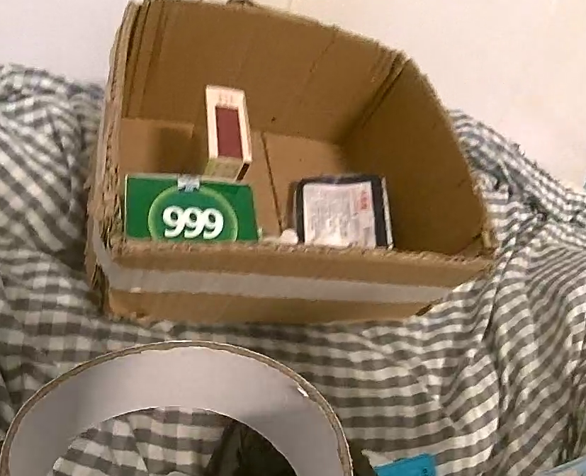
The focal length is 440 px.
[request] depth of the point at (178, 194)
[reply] 27.7 centimetres
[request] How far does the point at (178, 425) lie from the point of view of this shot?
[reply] 24.1 centimetres
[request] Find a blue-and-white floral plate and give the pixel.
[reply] not in the image
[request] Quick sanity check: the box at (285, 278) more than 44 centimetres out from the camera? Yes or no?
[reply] no
